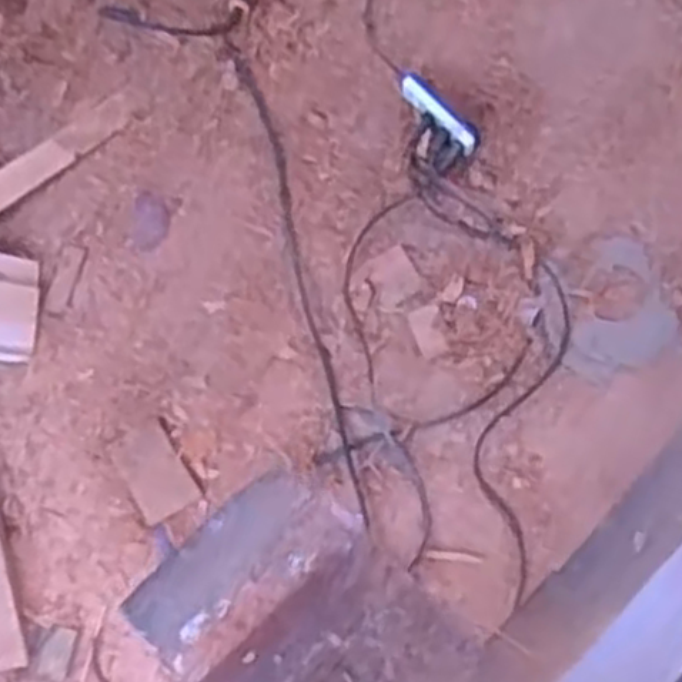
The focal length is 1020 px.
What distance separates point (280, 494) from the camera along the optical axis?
0.564 metres

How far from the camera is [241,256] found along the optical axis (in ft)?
5.071

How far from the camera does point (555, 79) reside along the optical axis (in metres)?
1.610

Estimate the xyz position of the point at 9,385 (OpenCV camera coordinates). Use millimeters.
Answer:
(-450, 69, 1486)

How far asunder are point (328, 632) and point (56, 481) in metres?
1.017

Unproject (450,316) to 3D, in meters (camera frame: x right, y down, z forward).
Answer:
(0.160, -0.033, 1.472)

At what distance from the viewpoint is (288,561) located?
538mm

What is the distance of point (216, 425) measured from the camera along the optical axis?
1.467m

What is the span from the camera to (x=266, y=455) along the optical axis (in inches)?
57.40

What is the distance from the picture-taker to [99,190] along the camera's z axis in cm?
158.9

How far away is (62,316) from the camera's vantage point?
152.1 cm

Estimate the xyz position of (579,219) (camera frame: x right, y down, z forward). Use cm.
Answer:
(35.5, -17.8, 150.1)

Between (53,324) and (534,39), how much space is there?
33.47 inches

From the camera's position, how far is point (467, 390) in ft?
4.690

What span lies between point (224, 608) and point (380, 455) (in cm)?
89.2

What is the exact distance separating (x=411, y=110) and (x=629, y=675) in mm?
1285
